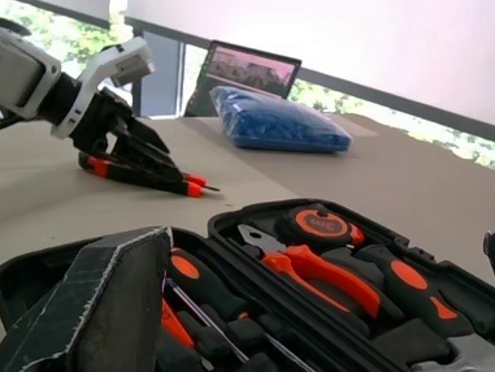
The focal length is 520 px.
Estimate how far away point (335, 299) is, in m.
0.33
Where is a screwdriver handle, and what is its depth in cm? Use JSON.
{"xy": [192, 276], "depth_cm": 33.3}
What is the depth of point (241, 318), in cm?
30.9
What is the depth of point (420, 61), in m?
0.97
